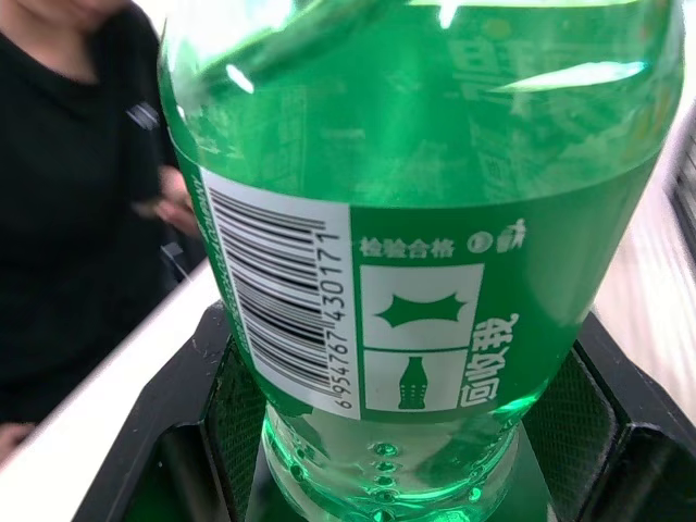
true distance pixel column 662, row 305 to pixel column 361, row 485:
0.273 m
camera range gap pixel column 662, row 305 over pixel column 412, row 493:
0.191 m
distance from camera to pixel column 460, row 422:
0.063 m
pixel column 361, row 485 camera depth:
0.072 m
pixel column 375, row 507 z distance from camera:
0.075 m
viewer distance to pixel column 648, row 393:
0.061 m
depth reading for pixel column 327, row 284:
0.051 m
